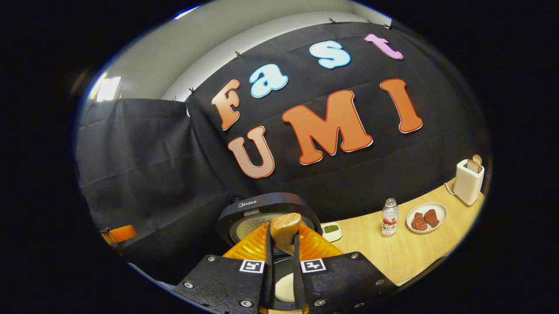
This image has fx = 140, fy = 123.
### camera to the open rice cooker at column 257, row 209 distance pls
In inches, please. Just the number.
8.8

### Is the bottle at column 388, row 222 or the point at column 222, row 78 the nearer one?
bottle at column 388, row 222

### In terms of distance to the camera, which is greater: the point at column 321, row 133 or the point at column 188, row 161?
point at column 188, row 161

